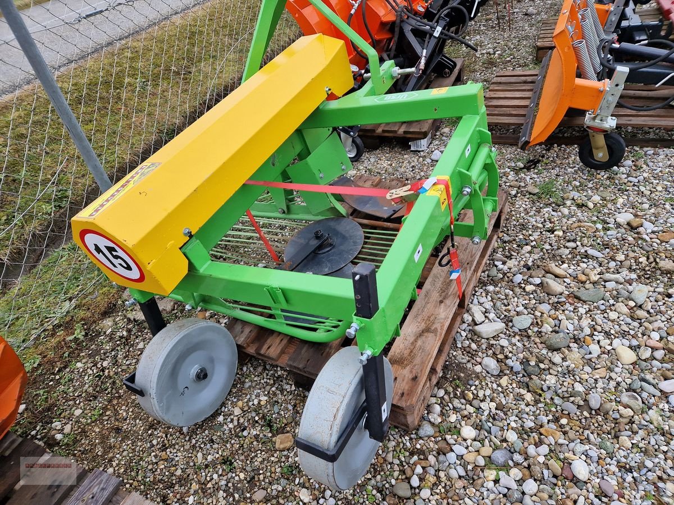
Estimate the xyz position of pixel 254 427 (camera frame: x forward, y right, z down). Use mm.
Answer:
(2420, -465, 981)

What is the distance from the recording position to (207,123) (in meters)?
2.19

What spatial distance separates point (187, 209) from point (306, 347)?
1.07 m

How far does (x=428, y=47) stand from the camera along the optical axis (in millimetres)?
4363

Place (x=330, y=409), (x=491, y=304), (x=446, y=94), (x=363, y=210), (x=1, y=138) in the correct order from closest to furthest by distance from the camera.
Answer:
1. (x=330, y=409)
2. (x=446, y=94)
3. (x=491, y=304)
4. (x=363, y=210)
5. (x=1, y=138)

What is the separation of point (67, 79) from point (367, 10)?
3.66 meters

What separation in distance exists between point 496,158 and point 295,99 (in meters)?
2.30

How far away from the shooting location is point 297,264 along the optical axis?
9.07 feet

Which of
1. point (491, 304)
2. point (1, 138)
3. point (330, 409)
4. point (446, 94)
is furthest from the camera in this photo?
point (1, 138)

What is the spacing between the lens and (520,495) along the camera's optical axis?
1942mm

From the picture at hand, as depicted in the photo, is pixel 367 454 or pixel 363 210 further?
pixel 363 210

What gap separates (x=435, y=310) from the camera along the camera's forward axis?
2.47 meters

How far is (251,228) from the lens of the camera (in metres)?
3.47

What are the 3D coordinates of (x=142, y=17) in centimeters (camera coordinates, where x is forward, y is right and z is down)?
(678, -306, -369)

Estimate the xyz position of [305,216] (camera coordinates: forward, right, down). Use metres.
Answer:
(3.24, -0.23, -0.27)

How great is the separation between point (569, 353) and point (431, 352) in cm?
84

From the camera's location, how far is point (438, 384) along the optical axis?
94.4 inches

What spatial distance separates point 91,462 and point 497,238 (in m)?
2.96

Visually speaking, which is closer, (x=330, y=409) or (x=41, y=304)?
(x=330, y=409)

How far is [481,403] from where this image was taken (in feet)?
7.51

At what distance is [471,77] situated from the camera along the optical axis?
5.26 meters

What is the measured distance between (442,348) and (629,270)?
1414mm

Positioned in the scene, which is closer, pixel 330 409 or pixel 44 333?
pixel 330 409
